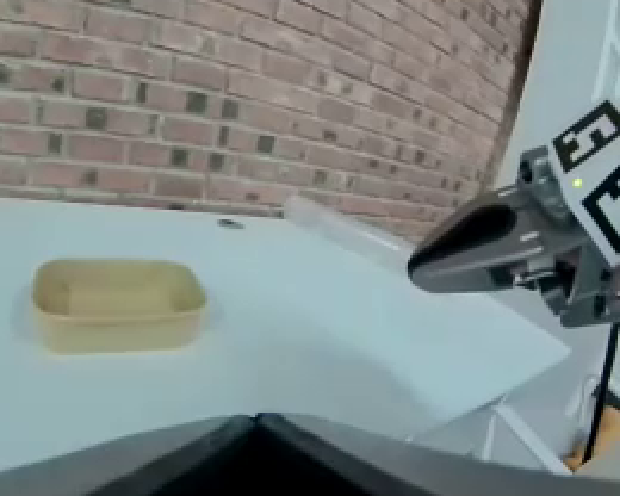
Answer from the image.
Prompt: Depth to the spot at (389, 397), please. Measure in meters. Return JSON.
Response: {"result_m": 0.379}

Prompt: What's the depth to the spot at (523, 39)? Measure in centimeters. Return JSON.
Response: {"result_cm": 124.1}

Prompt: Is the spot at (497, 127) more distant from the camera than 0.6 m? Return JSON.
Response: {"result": true}

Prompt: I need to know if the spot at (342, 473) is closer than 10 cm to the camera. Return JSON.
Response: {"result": true}

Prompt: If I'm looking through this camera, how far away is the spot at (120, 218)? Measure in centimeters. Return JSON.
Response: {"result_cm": 60.5}

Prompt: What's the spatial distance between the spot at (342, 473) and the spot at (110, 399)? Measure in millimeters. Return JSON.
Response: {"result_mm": 263}

